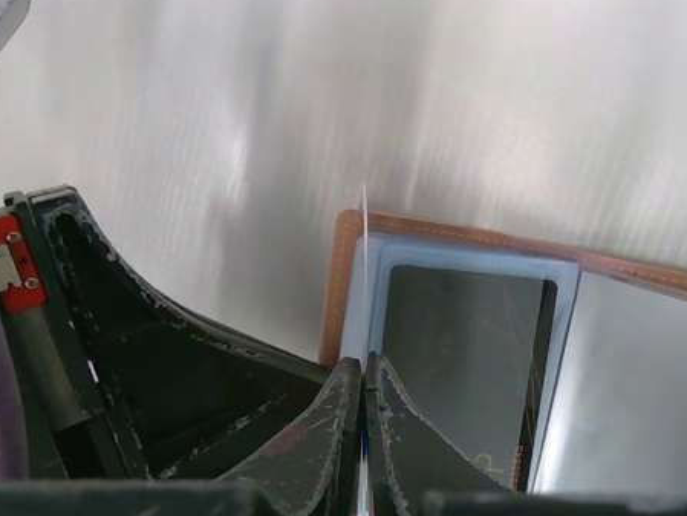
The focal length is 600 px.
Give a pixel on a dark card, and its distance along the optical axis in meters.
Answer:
[465,366], 0.195 meters

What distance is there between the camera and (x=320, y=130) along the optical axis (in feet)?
0.733

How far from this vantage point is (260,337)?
241mm

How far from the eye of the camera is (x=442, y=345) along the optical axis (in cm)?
19.6

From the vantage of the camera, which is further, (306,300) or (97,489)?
(306,300)

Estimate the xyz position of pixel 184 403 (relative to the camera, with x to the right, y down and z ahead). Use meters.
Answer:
(-0.044, 0.041, 0.169)

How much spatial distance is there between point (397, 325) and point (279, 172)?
0.252 ft

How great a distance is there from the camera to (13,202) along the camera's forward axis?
14.7 cm

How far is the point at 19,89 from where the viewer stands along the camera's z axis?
0.274 metres

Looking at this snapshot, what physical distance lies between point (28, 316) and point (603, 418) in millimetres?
165

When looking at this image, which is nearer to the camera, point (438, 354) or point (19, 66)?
point (438, 354)

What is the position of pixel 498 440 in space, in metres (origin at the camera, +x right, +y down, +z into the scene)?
(0.052, 0.061, 0.195)

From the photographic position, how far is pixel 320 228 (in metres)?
0.227

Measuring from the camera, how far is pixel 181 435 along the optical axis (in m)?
0.169

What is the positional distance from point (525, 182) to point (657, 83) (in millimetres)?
49

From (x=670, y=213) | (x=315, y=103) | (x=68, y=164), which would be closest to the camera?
(x=670, y=213)

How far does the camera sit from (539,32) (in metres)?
0.192

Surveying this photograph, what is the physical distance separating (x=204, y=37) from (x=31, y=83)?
0.089 meters
